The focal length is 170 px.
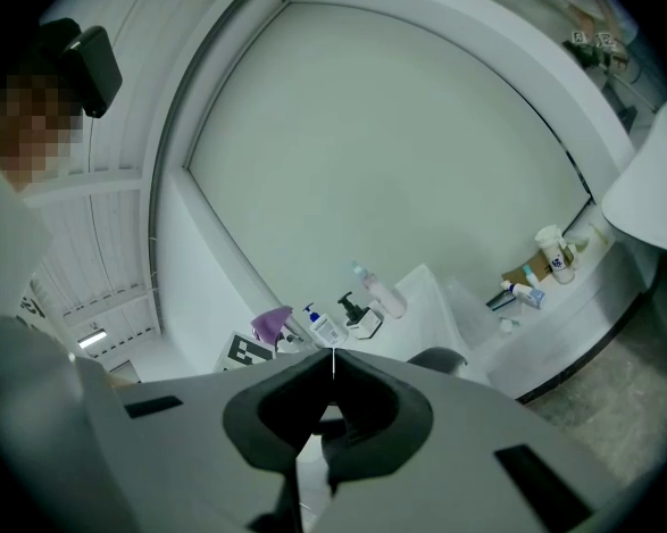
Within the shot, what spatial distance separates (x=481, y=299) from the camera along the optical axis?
1.780 feet

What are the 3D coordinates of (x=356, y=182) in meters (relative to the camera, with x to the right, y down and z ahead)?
(0.088, -0.330, 0.629)

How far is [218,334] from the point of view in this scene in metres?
1.115

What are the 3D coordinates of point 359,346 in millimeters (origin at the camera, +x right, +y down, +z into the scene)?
(73, 225, 456)

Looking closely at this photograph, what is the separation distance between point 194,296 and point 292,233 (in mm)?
992

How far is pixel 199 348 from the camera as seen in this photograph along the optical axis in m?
1.326

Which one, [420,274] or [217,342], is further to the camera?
[217,342]

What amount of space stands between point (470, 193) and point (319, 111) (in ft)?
2.259

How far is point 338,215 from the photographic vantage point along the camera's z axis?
0.698 m

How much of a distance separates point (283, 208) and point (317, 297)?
1.552 ft

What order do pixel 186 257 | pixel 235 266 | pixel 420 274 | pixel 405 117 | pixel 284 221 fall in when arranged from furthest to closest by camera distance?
1. pixel 186 257
2. pixel 235 266
3. pixel 284 221
4. pixel 405 117
5. pixel 420 274

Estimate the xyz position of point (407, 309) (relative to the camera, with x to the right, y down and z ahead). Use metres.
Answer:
(0.189, 0.111, 0.412)

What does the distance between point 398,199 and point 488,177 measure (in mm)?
339

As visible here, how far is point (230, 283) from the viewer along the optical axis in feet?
2.795

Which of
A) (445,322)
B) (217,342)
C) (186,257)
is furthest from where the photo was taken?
(217,342)

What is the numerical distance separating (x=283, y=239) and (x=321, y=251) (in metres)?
0.220

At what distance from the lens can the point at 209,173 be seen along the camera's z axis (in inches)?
38.47

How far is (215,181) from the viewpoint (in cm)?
96.9

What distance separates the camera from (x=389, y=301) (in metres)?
0.412

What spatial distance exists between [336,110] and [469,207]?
25.27 inches

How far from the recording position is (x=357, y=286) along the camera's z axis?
2.478ft

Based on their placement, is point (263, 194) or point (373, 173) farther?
point (263, 194)
